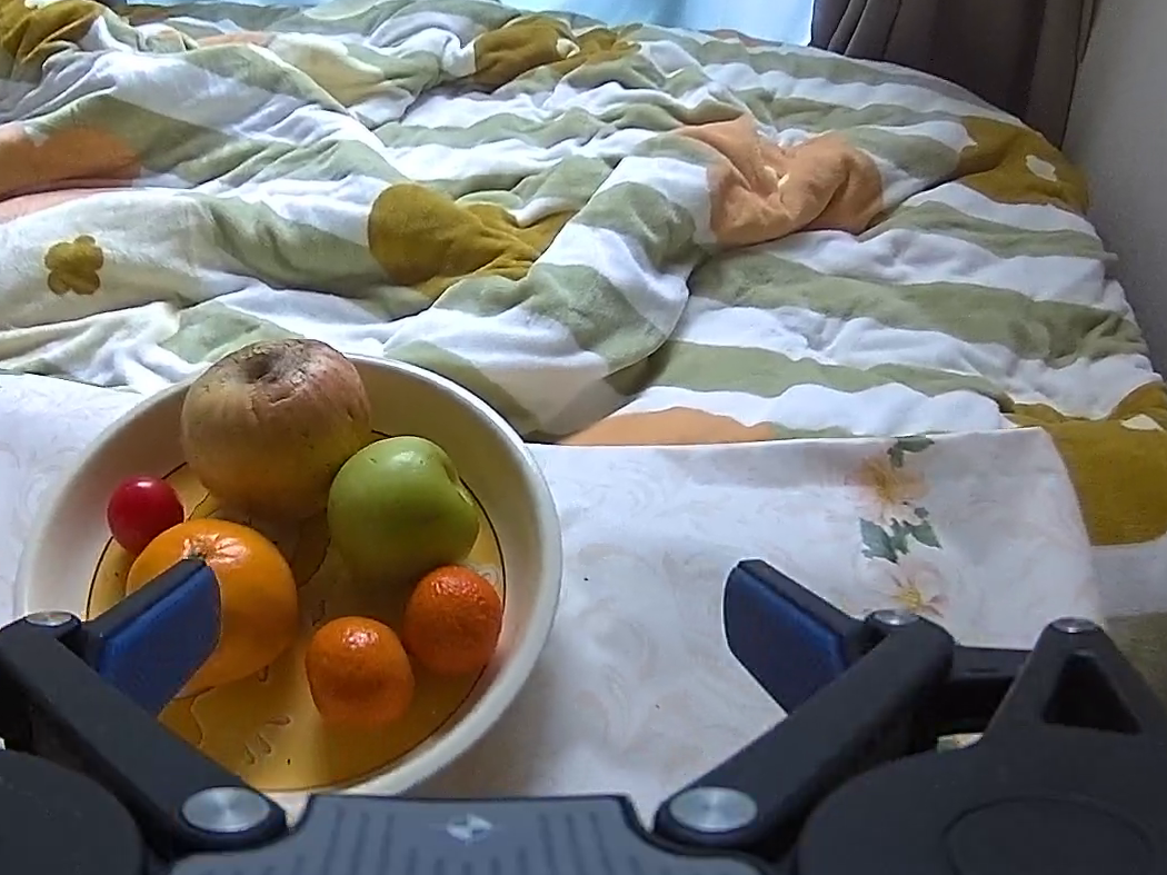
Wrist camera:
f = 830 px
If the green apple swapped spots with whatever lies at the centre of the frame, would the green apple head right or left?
right

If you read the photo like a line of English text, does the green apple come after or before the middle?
before

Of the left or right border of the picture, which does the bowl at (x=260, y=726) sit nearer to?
left

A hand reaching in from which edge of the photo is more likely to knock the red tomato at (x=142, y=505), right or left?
left

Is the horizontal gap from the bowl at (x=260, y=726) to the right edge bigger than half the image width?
yes

